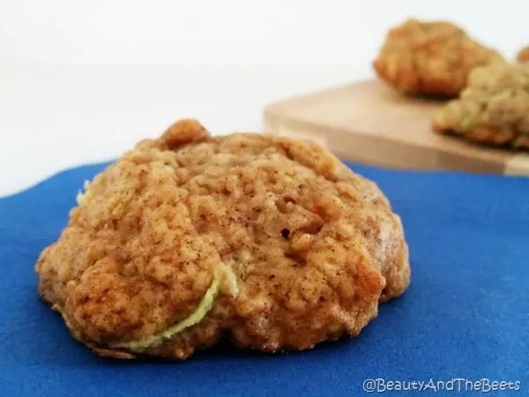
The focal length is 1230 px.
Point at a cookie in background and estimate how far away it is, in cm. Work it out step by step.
Position in the image: (430, 58)
Opposite edges: (374, 61), (502, 56)
Apparent size = sqrt((502 - 374)**2 + (61 - 56)**2) = 128 px
Real size ~ 6.0 cm
Depth = focal length * real size / apparent size = 1230 * 6.0 / 128 = 57.7 cm
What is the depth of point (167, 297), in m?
0.333
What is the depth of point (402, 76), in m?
0.578
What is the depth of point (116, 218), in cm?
35.0
